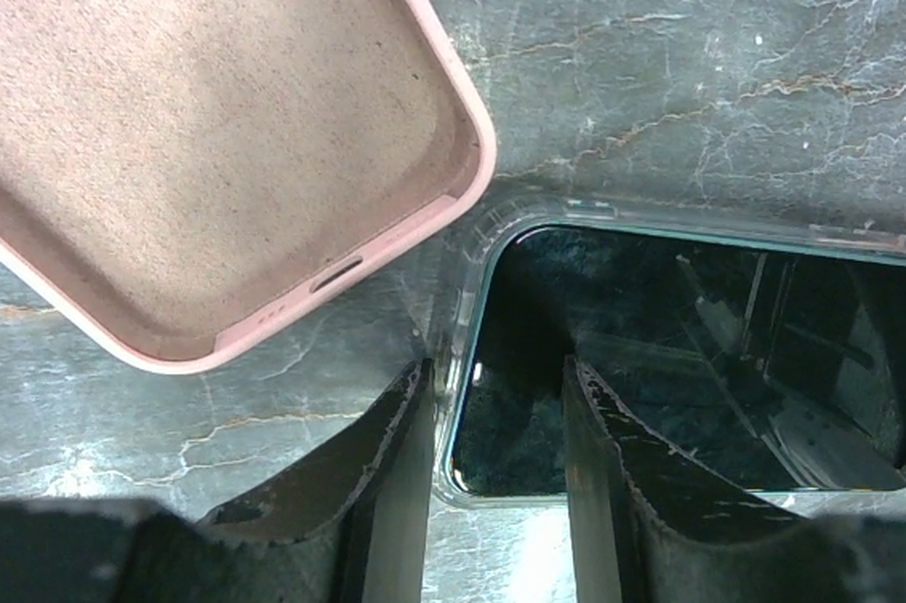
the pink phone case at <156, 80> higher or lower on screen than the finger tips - higher
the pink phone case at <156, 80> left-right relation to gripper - left
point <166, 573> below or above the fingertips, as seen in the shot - below
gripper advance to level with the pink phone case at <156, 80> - 1.2 cm
